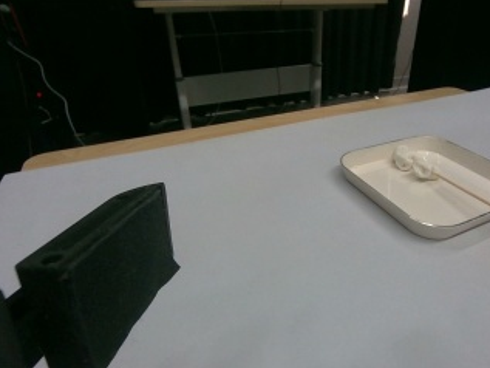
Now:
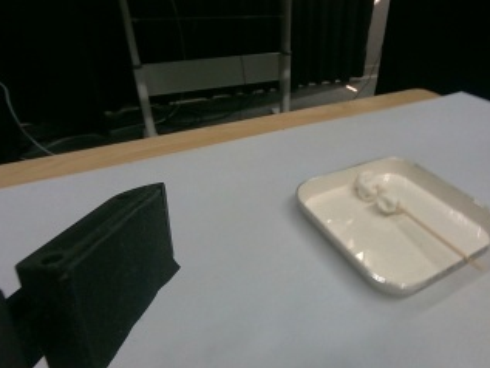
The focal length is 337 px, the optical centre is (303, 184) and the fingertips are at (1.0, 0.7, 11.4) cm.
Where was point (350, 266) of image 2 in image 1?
[391, 218]
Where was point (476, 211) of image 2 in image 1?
out of view
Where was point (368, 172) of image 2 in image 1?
[404, 146]
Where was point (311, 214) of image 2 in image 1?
[355, 175]
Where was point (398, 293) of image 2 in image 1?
[435, 237]
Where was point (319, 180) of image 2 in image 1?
[360, 152]
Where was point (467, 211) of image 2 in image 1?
out of view
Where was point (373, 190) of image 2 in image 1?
[409, 160]
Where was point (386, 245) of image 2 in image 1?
[424, 203]
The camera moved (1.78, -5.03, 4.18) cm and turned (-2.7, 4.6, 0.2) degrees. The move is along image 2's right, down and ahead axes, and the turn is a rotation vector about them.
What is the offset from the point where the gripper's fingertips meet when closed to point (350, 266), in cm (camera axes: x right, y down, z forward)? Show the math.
In image 1: (391, 218)
Lens distortion: small
Corrected for the turn = (391, 218) rotated by (2.7, -4.6, -0.2) degrees = (362, 201)
Shift in y = 201 − 266 = -65 px
Pixels from centre = 201 − 184 = 17 px
Depth = (focal length × move down − pixels from centre × move ahead) ÷ shift = (337 × (-5.03) − 17 × 4.18) ÷ (-65) = (-1695.11 − 71.06) ÷ (-65) = -1766.17 ÷ (-65) = 27.2 cm
Right of the camera = (x − centre x) × depth ÷ focal length = (350 − 303) × 27.2 ÷ 337 = 3.8 cm
Down from the camera = (y − centre y) × depth ÷ focal length = (266 − 184) × 27.2 ÷ 337 = 6.6 cm
From the fingertips = (right, down, depth) − fingertips = (3.8, 6.6, 27.2) − (1.0, 0.7, 11.4) = (2.8, 5.9, 15.8) cm
If I closed now, would that point be between the fingertips? no
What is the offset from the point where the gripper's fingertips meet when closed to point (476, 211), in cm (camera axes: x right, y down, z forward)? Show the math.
In image 1: out of view, so can't triangulate
Depth by eye ≈ 31.5 cm
Right of the camera ≈ 16.4 cm
Down from the camera ≈ 2.5 cm
From the fingertips = (right, down, depth) − fingertips = (16.4, 2.5, 31.5) − (1.0, 0.7, 11.4) = (15.4, 1.8, 20.1) cm
If I closed now, would that point be between the fingertips? no
